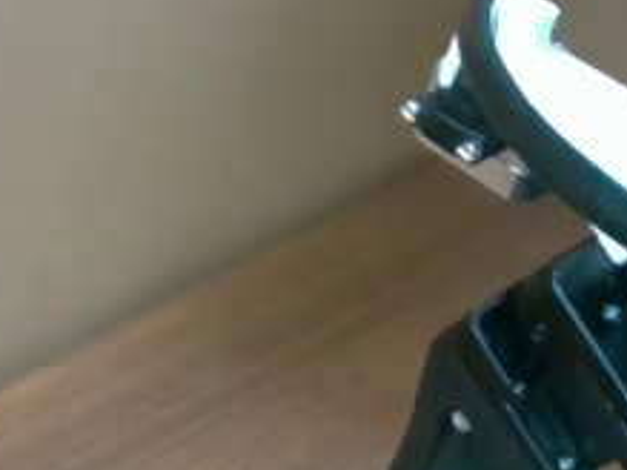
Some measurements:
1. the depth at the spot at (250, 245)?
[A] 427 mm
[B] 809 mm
B
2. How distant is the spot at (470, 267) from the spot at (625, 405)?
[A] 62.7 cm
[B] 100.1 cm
A
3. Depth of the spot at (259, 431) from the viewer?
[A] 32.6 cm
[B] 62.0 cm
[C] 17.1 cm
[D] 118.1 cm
B
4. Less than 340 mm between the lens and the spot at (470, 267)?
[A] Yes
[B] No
B
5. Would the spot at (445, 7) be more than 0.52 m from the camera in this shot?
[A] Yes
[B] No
A
